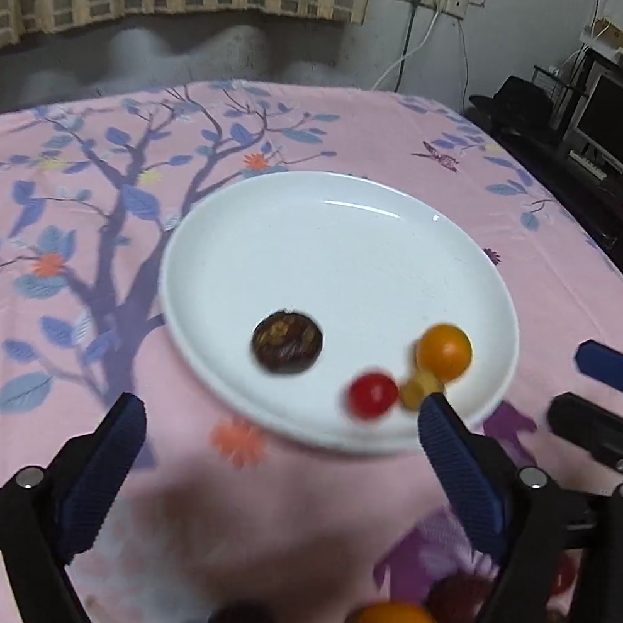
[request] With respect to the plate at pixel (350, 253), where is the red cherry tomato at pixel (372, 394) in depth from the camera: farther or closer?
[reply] closer
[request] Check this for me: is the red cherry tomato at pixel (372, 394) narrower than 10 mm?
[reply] No.
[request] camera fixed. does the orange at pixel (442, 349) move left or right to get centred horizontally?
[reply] left
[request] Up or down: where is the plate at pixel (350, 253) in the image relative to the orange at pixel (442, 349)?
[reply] up
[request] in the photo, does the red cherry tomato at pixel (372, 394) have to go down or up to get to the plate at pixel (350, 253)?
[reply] up
